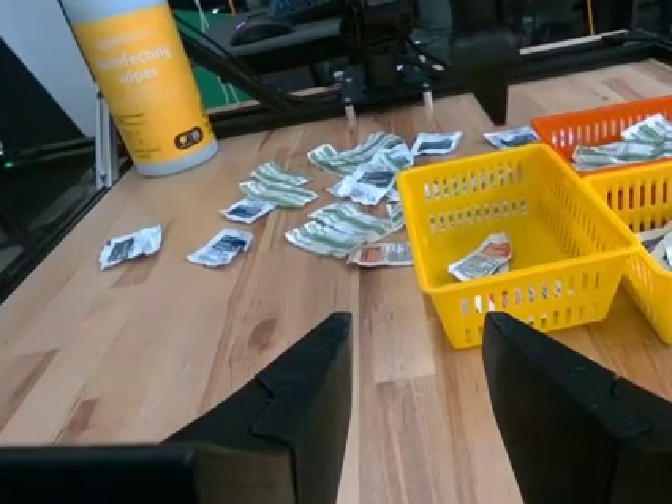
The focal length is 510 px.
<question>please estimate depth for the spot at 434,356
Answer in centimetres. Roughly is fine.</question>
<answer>29 cm.</answer>
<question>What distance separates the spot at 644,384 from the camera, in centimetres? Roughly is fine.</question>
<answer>24 cm.</answer>
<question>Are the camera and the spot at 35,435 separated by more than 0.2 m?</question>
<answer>Yes.</answer>
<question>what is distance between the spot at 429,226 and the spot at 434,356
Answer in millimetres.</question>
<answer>127 mm.</answer>
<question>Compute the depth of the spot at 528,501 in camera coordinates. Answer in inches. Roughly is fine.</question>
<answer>3 in.</answer>
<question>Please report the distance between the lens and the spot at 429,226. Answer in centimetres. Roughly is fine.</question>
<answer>39 cm.</answer>
